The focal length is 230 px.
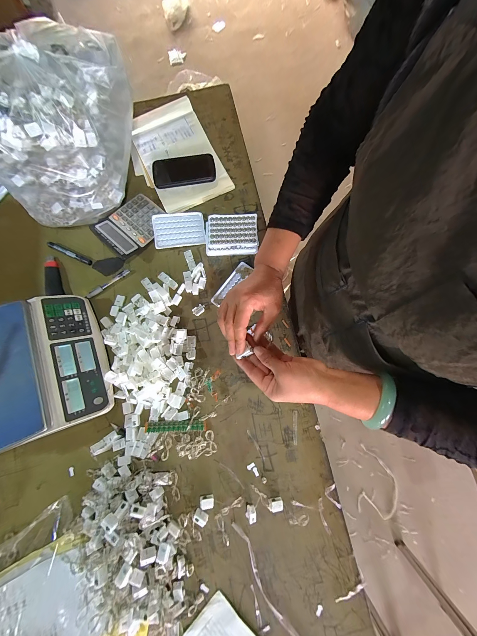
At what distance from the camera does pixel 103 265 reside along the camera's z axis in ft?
1.934

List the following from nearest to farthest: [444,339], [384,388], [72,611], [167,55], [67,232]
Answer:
[444,339]
[384,388]
[72,611]
[67,232]
[167,55]

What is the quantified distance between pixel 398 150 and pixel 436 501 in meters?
1.549

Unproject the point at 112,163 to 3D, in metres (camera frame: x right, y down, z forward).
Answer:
(-0.296, -0.363, 0.536)

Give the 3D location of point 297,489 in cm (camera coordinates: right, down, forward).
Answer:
(12.3, 35.9, 47.6)

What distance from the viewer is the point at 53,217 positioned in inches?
22.03

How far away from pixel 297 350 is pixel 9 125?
678 mm

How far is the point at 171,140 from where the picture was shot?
64.3 centimetres

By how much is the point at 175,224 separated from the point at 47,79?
30.7 cm

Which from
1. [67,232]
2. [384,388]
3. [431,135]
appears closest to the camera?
[431,135]

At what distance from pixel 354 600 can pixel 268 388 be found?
0.489 m

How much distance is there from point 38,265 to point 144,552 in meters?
0.691

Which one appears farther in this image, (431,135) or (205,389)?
(205,389)

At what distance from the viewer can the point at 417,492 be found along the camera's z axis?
3.552ft

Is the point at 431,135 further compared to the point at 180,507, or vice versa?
the point at 180,507

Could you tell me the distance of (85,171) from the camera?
482 mm

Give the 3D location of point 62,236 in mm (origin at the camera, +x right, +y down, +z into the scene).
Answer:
(-462, -214, 598)

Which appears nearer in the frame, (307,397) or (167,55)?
(307,397)

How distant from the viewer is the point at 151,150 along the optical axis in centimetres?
64.2

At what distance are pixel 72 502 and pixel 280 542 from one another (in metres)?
0.435

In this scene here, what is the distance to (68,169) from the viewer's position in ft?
1.531

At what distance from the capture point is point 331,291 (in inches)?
13.28

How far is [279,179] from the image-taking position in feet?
5.206
